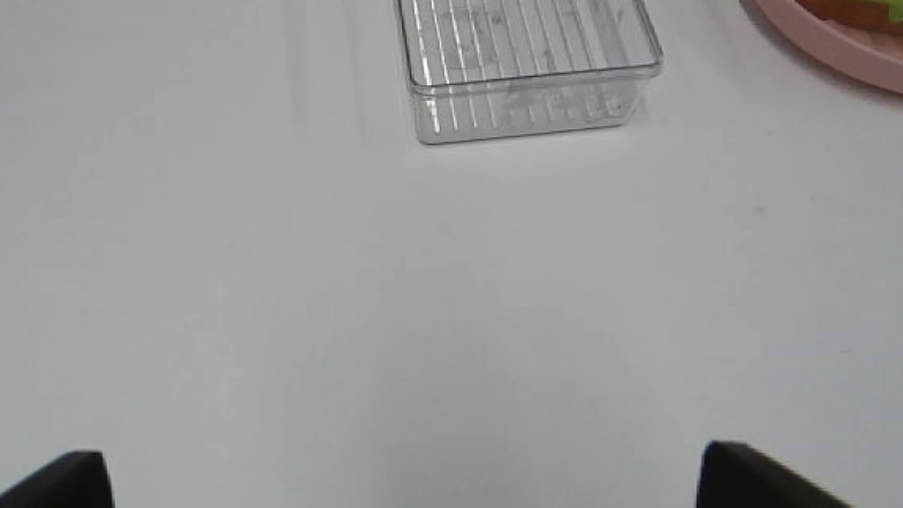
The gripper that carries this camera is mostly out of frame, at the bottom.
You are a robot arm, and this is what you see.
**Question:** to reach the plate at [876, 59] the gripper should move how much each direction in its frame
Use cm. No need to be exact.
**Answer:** Right: 27 cm, up: 4 cm, forward: 35 cm.

